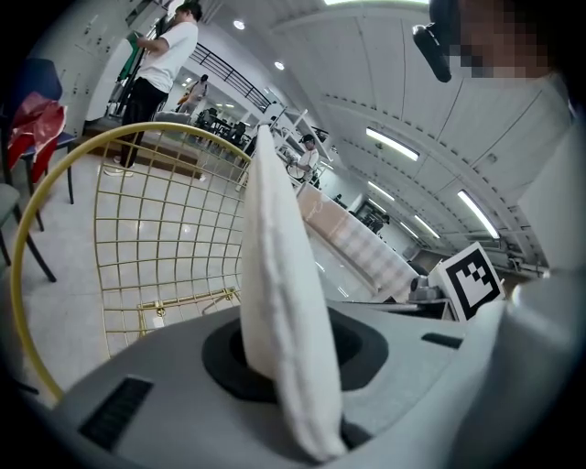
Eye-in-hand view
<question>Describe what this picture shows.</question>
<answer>A wide-angle view of a large bright indoor room shows a gripper holding a pale cloth item beside a gold wire basket, with people and chairs in the background.</answer>
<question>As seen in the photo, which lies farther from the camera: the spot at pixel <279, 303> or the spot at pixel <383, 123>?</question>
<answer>The spot at pixel <383, 123></answer>
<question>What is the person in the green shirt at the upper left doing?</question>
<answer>The person standing at the upper left is wearing a white shirt, not a green one, and appears to be holding something.</answer>
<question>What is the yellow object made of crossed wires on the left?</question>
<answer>A wire basket</answer>
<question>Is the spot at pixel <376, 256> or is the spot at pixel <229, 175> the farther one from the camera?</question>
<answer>The spot at pixel <229, 175></answer>
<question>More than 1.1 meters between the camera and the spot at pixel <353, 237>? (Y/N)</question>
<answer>N</answer>
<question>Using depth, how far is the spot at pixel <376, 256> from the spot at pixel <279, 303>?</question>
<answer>Roughly 0.66 meters</answer>
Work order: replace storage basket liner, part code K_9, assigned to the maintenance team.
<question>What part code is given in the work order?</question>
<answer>K_9</answer>
